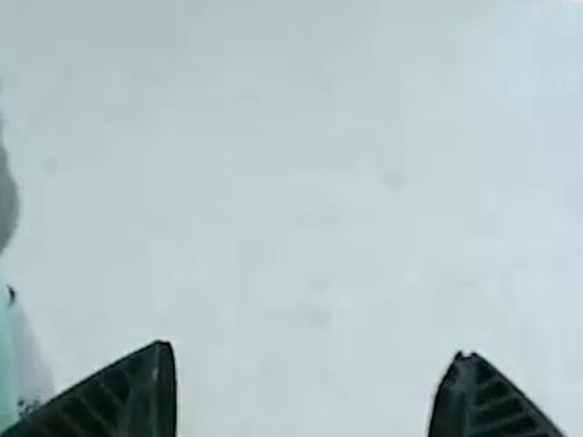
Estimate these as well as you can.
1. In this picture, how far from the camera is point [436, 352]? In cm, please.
26.5 cm
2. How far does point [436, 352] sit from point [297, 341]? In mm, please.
44 mm
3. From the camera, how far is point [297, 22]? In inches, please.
15.0 in
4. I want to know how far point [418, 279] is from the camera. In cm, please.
28.4 cm
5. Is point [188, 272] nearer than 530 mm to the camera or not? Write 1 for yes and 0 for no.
1
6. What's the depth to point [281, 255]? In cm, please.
28.4 cm
